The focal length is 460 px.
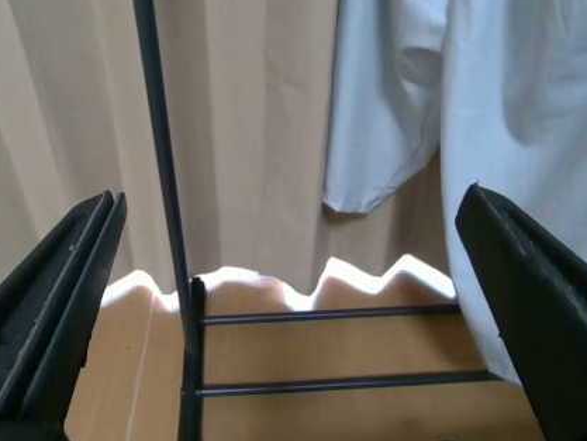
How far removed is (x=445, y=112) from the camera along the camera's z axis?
562mm

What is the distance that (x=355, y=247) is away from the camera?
98.7cm

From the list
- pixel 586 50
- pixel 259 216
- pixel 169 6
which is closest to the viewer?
pixel 586 50

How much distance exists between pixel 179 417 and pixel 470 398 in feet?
1.686

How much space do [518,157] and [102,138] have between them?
633 millimetres

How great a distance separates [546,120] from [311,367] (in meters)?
0.575

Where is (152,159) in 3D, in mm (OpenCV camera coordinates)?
(-241, -104, 772)

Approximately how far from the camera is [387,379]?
2.799 ft

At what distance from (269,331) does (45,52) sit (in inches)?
24.85

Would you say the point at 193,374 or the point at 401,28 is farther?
the point at 193,374

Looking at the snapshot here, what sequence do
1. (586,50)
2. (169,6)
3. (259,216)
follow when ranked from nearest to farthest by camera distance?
(586,50)
(169,6)
(259,216)

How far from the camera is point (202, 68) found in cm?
74.2

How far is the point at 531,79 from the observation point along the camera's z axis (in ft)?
1.641

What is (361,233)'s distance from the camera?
0.953 meters

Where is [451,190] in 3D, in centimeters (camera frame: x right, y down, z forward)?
(19.7, -3.7, 59.5)

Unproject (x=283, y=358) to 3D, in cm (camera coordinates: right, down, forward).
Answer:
(-2.0, 26.5, 88.0)

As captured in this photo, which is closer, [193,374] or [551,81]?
[551,81]

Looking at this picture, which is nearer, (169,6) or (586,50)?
(586,50)

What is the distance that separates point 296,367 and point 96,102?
0.589m

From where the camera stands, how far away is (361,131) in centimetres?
75.1

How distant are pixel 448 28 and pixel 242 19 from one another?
0.311 meters

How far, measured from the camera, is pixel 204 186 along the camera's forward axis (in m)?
0.880

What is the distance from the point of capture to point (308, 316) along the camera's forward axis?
37.54 inches
